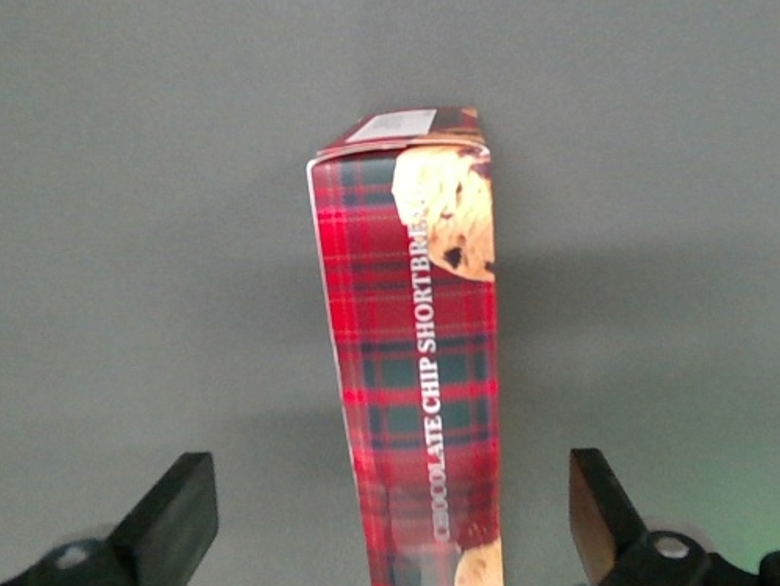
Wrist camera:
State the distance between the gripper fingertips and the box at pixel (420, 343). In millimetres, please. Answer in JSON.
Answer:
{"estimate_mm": 34}
